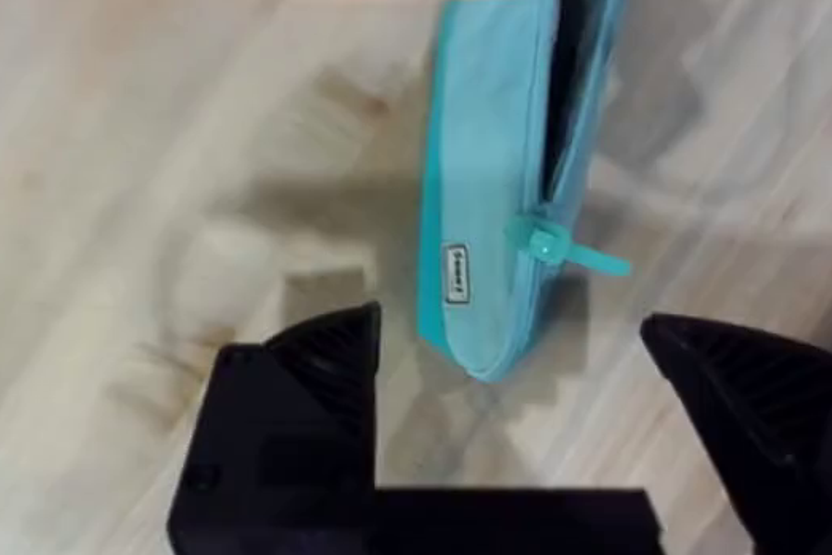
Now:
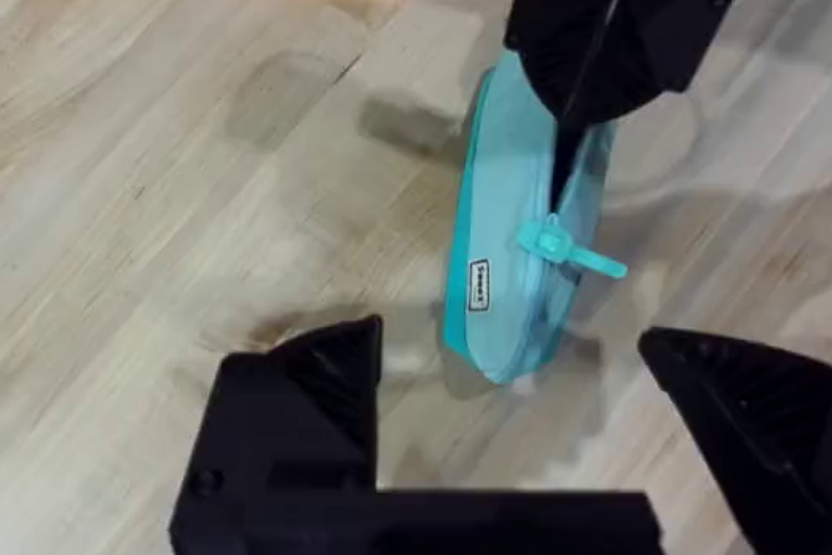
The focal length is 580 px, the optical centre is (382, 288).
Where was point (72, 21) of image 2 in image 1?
out of view
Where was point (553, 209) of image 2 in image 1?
[545, 198]
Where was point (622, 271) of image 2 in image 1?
[626, 269]
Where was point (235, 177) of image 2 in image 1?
[153, 154]
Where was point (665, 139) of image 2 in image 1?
[656, 78]
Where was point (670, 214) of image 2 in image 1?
[660, 168]
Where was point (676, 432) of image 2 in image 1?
[663, 405]
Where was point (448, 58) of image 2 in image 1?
out of view
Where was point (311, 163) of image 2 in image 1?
[245, 130]
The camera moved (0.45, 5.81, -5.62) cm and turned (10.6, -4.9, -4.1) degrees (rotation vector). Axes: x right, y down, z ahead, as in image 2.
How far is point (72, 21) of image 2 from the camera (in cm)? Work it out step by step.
Match in image 1: out of view, so can't triangulate
Depth by eye ≈ 43.8 cm
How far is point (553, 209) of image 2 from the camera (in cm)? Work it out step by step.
Match in image 1: (545, 198)
Lens distortion: small
With the camera's turn undone = (545, 198) rotated by (-10.6, 4.9, 4.1) degrees = (600, 319)
Shift in y = 319 - 209 = 110 px
Pixels from centre = 319 - 288 = 31 px
Depth = (focal length · move down - pixels from centre · move ahead) / shift = (580 · 5.81 - 31 · (-5.62)) / 110 = (3369.8 - (-174.22)) / 110 = 3544.02 / 110 = 32.2 cm
